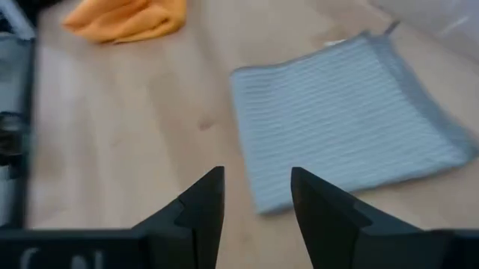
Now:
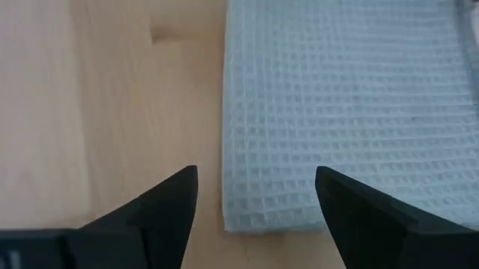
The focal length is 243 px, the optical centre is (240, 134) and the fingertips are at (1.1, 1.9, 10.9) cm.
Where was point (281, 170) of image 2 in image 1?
[278, 174]
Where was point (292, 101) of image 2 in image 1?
[278, 136]
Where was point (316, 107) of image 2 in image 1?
[294, 135]
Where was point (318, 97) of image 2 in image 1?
[294, 128]
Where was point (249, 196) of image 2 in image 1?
[265, 192]
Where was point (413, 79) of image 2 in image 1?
[355, 96]
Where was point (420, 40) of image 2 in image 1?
[355, 71]
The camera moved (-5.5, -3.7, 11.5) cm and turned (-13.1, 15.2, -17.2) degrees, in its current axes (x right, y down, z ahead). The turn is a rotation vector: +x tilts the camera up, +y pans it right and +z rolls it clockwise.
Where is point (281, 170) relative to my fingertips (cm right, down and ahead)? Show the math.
In image 1: (278, 174)
Lens distortion: small
Corrected for the turn = (278, 174) rotated by (13.1, -15.2, 17.2) degrees = (209, 118)
Parallax in x = 209 − 281 = -72 px
Pixels from centre = 209 − 240 = -31 px
Depth = (focal length × move right − pixels from centre × move ahead) ÷ parallax = (243 × (-5.5) − (-31) × 11.5) ÷ (-72) = (-1336.5 − (-356.5)) ÷ (-72) = -980 ÷ (-72) = 13.6 cm
Right of the camera = (x − centre x) × depth ÷ focal length = (281 − 240) × 13.6 ÷ 243 = 2.3 cm
Down from the camera = (y − centre y) × depth ÷ focal length = (170 − 134) × 13.6 ÷ 243 = 2.0 cm
Offset = (right, down, depth) − fingertips = (2.3, 2.0, 13.6) − (1.1, 1.9, 10.9) = (1.2, 0.1, 2.7) cm
Between the fingers? no
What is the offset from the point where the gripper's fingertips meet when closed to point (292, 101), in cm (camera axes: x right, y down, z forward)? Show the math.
In image 1: (278, 136)
Lens distortion: small
Corrected for the turn = (278, 136) rotated by (13.1, -15.2, 17.2) degrees = (220, 82)
Parallax in x = 220 − 292 = -72 px
Pixels from centre = 220 − 240 = -20 px
Depth = (focal length × move right − pixels from centre × move ahead) ÷ parallax = (243 × (-5.5) − (-20) × 11.5) ÷ (-72) = (-1336.5 − (-230)) ÷ (-72) = -1106.5 ÷ (-72) = 15.4 cm
Right of the camera = (x − centre x) × depth ÷ focal length = (292 − 240) × 15.4 ÷ 243 = 3.3 cm
Down from the camera = (y − centre y) × depth ÷ focal length = (101 − 134) × 15.4 ÷ 243 = -2.1 cm
Offset = (right, down, depth) − fingertips = (3.3, -2.1, 15.4) − (1.1, 1.9, 10.9) = (2.2, -4.0, 4.5) cm
Between the fingers? no
